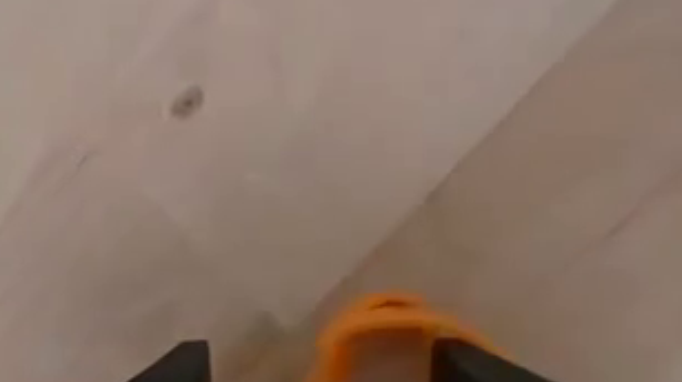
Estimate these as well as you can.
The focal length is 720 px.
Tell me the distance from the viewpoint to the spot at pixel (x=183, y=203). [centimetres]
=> 11.3 cm from the camera.
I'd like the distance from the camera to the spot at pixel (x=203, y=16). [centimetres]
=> Around 11.4 cm.
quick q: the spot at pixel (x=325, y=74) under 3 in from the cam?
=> no
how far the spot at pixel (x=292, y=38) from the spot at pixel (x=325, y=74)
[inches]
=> Looks like 0.3 in.
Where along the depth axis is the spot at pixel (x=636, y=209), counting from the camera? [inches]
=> Roughly 4.8 in from the viewpoint.
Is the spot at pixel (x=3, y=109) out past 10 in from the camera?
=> no
